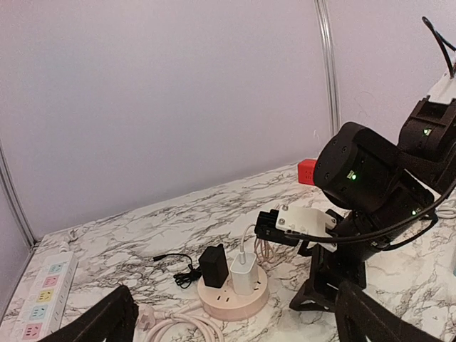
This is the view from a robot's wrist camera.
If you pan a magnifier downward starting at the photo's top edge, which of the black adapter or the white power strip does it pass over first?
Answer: the black adapter
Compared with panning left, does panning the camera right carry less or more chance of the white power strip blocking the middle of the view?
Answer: less
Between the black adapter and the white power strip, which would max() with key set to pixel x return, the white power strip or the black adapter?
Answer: the black adapter
